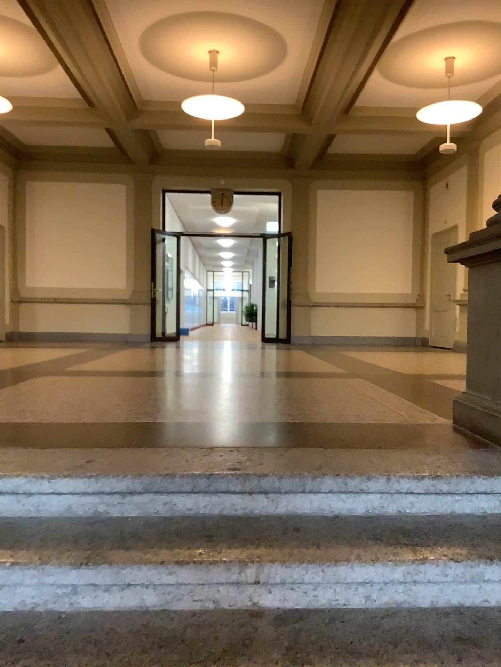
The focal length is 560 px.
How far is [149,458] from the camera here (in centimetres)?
208

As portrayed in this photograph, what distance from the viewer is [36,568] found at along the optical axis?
62.4 inches

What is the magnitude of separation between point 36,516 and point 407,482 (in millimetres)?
1277

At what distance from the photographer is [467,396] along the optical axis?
2615mm

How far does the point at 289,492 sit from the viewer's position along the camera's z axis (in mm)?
1948

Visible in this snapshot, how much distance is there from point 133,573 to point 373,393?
2.35 metres

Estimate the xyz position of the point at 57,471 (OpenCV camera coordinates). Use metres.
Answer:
(-0.67, 0.50, 1.93)

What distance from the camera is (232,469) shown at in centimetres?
197

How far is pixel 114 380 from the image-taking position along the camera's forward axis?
404 centimetres

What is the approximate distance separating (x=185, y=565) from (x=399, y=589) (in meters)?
0.63

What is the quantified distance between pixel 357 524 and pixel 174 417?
1.28 meters

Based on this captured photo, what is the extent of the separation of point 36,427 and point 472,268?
2145mm

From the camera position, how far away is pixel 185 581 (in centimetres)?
160

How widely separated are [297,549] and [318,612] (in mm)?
175

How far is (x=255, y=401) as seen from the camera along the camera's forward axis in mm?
3334

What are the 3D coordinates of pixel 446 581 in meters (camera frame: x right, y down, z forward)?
(0.58, 0.75, 1.63)

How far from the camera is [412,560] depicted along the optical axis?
5.36 feet

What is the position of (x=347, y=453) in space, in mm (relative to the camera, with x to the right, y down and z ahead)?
(381, 497, 2176)
